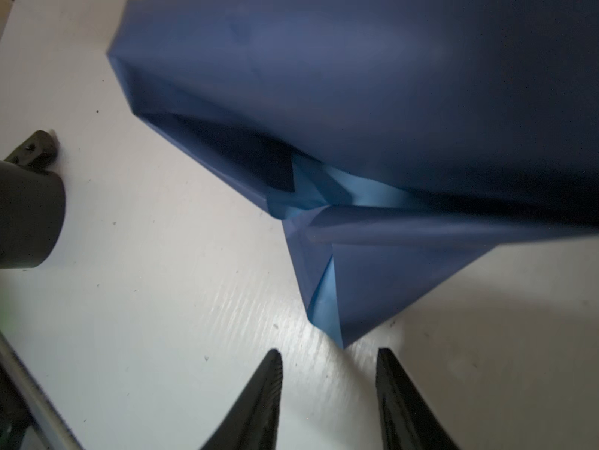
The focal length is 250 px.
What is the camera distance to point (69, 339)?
21.0cm

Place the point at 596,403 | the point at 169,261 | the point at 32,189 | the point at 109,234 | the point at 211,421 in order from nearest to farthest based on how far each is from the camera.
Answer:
the point at 596,403, the point at 211,421, the point at 169,261, the point at 109,234, the point at 32,189

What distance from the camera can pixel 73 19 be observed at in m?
0.28

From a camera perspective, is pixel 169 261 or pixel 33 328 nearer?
pixel 169 261

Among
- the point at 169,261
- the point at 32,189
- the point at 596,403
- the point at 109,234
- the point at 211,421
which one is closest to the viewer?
the point at 596,403

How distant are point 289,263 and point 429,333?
0.225 ft

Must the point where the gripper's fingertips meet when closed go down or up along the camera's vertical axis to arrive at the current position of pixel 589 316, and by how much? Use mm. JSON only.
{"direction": "up", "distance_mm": 20}

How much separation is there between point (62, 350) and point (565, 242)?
0.31m

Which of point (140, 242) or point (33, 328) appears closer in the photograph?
point (140, 242)

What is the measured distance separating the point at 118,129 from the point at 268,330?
19.7cm

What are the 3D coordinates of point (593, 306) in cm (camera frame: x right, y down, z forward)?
(9.7, 2.5, 7.2)

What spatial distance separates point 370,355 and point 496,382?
4.5cm

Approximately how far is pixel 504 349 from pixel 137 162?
0.24 m

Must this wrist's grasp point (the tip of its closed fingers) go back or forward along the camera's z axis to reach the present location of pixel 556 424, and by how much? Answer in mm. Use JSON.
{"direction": "back", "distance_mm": 22}

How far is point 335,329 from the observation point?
0.11 m

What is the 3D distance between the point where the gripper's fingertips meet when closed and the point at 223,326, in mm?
70

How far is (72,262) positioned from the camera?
0.22 meters

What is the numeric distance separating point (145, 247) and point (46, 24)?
1.017ft

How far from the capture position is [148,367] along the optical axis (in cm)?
16.7

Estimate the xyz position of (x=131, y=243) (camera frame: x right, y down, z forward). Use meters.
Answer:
(-0.114, 0.012, 0.190)

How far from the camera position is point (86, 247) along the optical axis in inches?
8.53

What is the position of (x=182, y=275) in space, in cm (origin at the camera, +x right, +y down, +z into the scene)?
(-6.9, 2.8, 16.2)

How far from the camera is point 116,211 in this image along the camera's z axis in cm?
20.4

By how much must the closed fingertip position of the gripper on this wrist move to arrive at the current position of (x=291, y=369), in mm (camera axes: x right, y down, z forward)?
(-13, 15, 26)

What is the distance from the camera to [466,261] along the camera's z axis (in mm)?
91

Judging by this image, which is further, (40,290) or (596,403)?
(40,290)

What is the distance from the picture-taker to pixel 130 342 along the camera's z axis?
0.18 m
